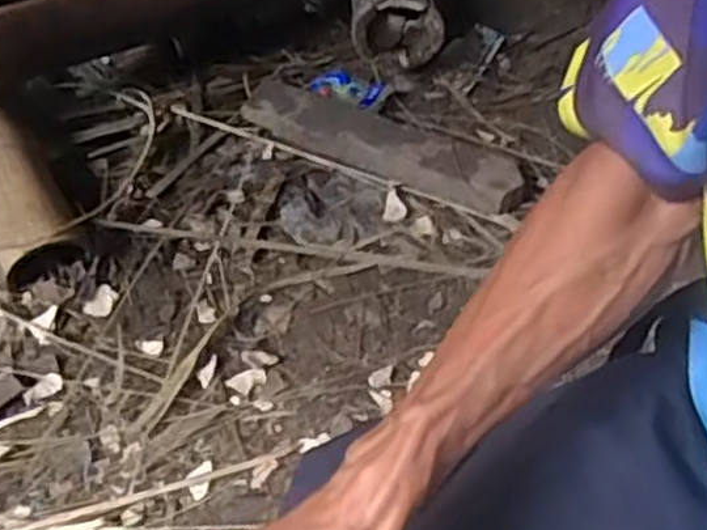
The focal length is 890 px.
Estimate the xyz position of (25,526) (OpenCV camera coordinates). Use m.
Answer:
(-0.234, 0.186, 0.649)

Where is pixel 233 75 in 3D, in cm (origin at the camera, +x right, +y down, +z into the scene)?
(-13.1, -20.8, 96.9)

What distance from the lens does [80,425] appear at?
2.344 ft

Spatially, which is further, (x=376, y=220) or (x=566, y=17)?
(x=566, y=17)

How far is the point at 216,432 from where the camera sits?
72.2cm

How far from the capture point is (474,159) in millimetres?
875

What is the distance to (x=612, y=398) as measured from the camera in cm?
49.2

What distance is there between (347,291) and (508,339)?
0.42 m

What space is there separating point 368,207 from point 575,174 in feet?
1.57

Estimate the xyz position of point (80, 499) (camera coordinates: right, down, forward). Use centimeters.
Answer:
(-20.4, 17.5, 67.9)

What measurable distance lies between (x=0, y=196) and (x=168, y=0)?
0.27 meters

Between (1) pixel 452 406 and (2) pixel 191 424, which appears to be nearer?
(1) pixel 452 406

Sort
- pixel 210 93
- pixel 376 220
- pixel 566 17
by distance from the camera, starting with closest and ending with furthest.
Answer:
1. pixel 376 220
2. pixel 210 93
3. pixel 566 17

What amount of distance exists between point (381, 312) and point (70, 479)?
292 mm

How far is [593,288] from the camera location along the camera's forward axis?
39.7cm

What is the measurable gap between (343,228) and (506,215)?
16.2 centimetres

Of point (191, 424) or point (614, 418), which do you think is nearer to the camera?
point (614, 418)

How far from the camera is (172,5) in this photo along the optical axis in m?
0.89

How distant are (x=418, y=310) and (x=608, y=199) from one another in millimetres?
419

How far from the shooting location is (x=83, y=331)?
75.7 cm

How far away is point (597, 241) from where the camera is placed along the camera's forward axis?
396 millimetres

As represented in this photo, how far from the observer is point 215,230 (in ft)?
2.73

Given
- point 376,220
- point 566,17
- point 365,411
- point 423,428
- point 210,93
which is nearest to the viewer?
point 423,428
